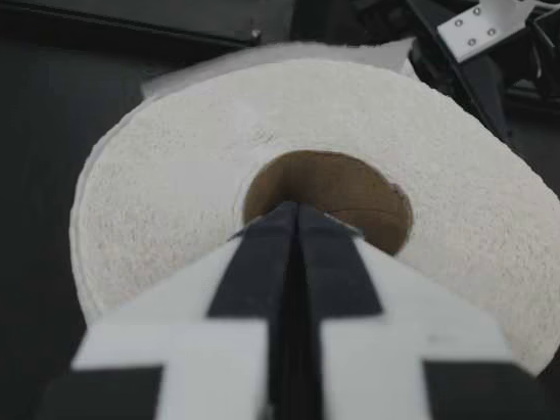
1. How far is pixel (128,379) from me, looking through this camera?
2.5 in
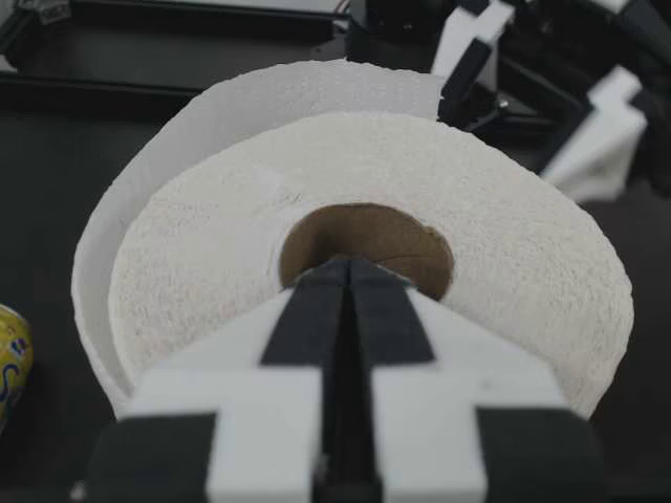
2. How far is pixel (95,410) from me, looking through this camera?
14.8 in
